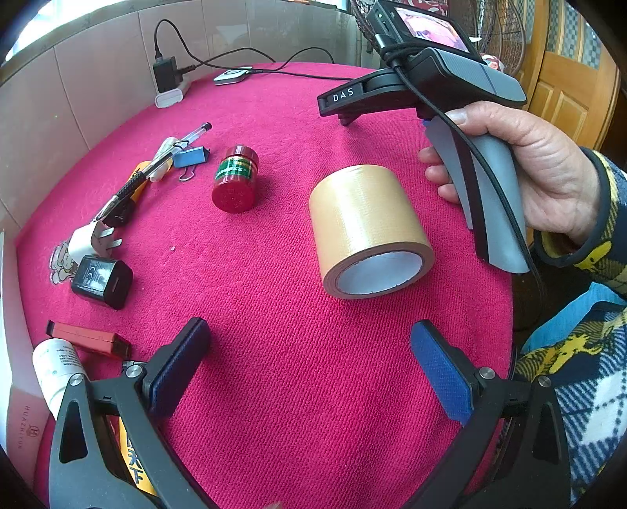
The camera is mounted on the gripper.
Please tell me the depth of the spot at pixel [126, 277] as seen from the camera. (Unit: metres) 0.119 m
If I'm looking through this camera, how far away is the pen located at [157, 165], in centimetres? 16.6 cm
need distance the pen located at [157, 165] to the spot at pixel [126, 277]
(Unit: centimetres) 10.4 cm
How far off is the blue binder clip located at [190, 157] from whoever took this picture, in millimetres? 185 mm
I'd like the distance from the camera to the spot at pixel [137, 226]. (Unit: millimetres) 153 mm
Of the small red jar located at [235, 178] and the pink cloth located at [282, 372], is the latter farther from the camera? no
